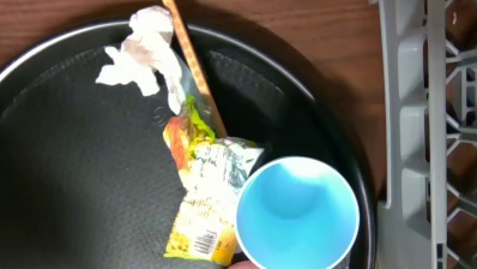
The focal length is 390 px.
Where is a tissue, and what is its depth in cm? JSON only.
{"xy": [144, 54], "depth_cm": 27.1}
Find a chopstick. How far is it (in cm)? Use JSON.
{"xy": [219, 131], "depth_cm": 29.3}
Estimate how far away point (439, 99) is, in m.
0.207
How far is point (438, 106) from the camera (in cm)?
20.8
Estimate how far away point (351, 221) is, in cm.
24.2
